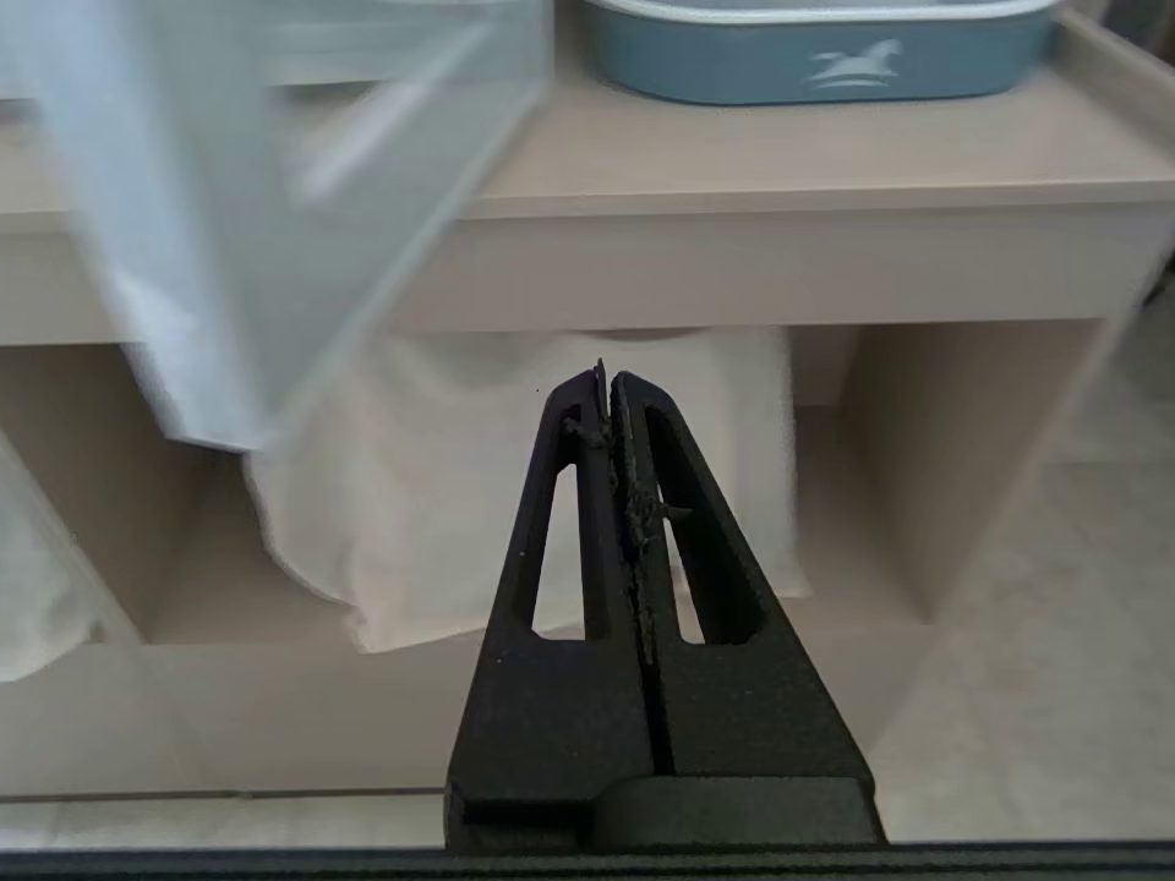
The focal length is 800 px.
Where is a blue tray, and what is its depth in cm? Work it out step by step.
Position in the image: (819, 54)
Opposite edges: (593, 52), (1043, 52)
Apparent size = 1043 - 593 = 450 px
True size ~ 31.0 cm
Distance = focal length * true size / apparent size = 800 * 31.0 / 450 = 55.1 cm
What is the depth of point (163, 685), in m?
0.857
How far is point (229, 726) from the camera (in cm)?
92.4
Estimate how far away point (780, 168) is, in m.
0.483
